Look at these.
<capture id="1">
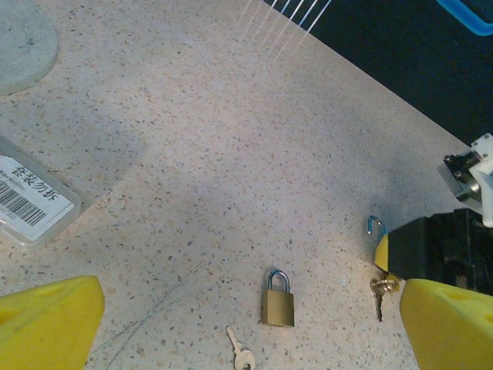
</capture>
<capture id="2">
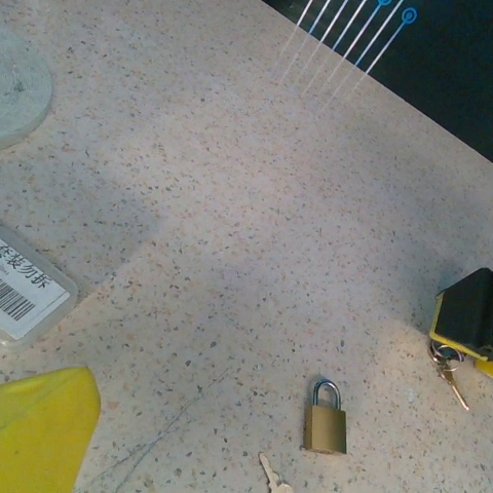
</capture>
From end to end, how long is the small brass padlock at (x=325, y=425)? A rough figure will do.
4 centimetres.
